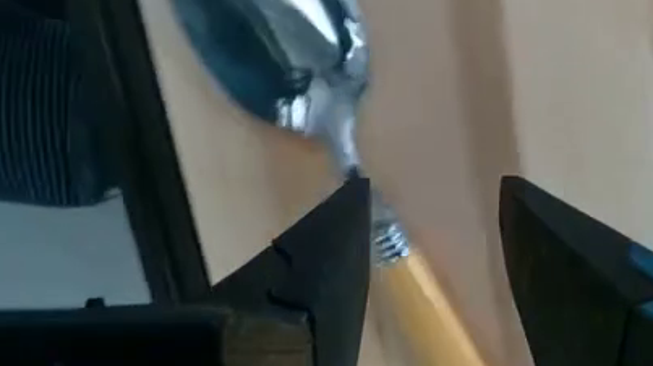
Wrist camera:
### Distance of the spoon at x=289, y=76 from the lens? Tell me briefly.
130 mm or so.

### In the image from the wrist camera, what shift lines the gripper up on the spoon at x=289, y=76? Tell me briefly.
You'd go 35 mm to the left and 18 mm up.

